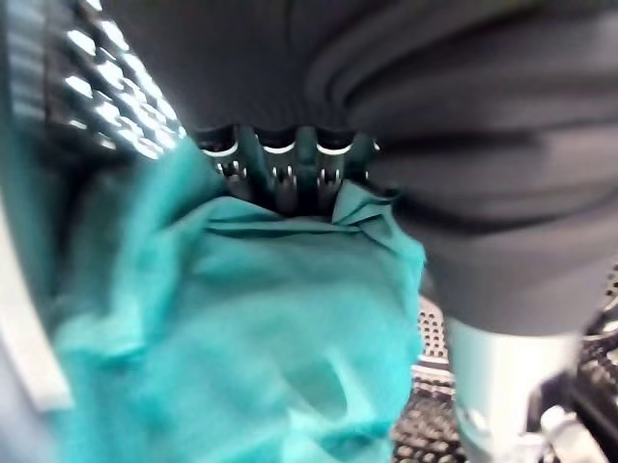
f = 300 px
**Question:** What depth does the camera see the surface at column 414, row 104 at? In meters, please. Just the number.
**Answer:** 0.066

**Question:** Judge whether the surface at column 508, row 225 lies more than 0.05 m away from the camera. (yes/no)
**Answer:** yes

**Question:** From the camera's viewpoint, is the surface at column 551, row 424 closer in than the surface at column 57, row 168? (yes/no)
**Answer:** yes

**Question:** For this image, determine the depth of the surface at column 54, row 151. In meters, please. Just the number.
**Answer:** 0.143

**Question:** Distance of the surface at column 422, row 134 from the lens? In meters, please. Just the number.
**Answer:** 0.070

